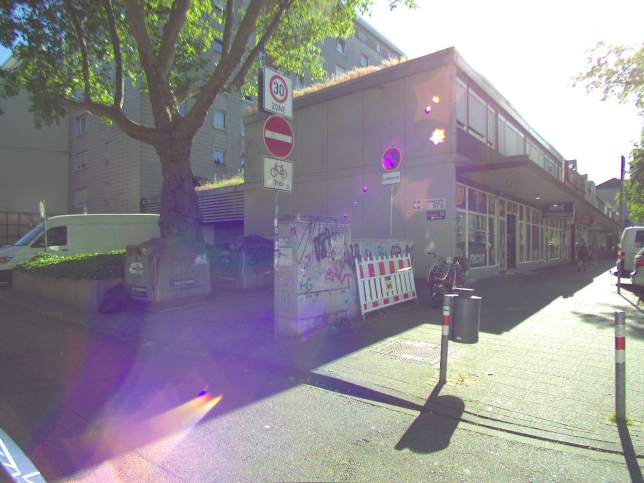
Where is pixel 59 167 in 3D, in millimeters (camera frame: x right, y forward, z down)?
(-21163, 32149, -5809)

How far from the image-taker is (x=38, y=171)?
31015 millimetres

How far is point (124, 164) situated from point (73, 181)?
29.3ft

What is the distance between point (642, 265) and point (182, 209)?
14039 mm

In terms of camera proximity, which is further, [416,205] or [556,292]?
[416,205]

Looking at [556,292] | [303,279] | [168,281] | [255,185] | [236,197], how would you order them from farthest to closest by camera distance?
[236,197], [255,185], [556,292], [168,281], [303,279]

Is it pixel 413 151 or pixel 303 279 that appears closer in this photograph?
pixel 303 279

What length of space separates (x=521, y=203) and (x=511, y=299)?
37.0 feet

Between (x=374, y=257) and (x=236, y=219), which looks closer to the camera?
(x=374, y=257)

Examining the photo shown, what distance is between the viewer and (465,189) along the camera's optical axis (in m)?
13.4

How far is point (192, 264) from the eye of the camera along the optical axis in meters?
9.41

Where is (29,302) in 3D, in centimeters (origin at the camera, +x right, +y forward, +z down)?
(-816, 1112, 165)

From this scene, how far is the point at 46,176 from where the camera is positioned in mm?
31415

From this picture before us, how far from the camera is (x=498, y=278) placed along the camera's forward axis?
15007 millimetres

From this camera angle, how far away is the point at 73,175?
3190 centimetres

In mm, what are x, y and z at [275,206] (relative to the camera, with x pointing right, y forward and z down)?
(-1985, 17361, -1477)

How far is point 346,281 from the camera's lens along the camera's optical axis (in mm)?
6964

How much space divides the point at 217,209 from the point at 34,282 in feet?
30.4

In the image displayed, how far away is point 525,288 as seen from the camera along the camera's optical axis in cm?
1157

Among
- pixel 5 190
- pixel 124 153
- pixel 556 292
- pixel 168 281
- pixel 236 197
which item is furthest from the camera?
pixel 5 190

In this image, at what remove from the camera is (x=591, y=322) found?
6.91 meters

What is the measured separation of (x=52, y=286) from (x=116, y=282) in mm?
2854

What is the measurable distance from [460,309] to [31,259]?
14.6 metres
